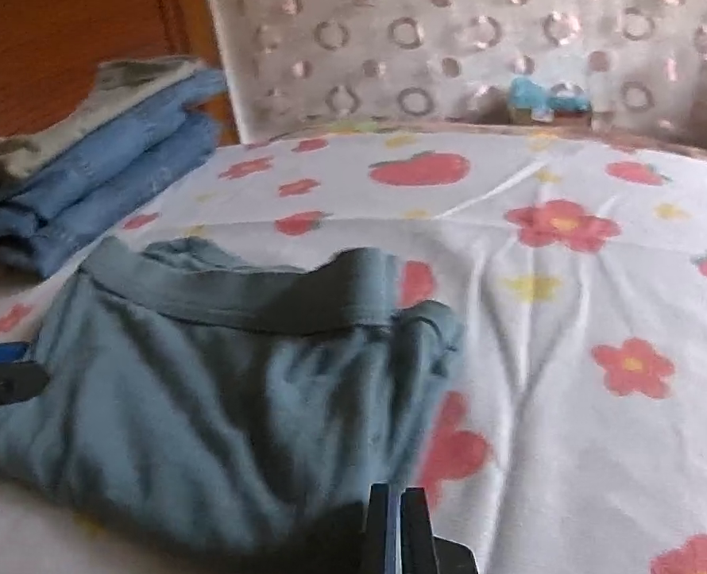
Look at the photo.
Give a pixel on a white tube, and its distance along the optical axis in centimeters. not visible
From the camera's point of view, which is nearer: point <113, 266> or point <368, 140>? point <113, 266>
